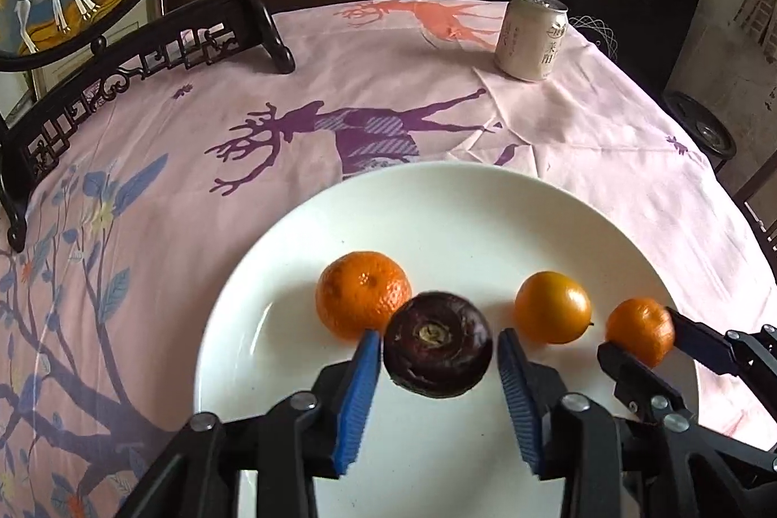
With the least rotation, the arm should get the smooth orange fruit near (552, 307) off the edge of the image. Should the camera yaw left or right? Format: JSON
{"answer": "left"}
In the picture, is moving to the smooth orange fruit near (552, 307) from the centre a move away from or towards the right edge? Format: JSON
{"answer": "towards"}
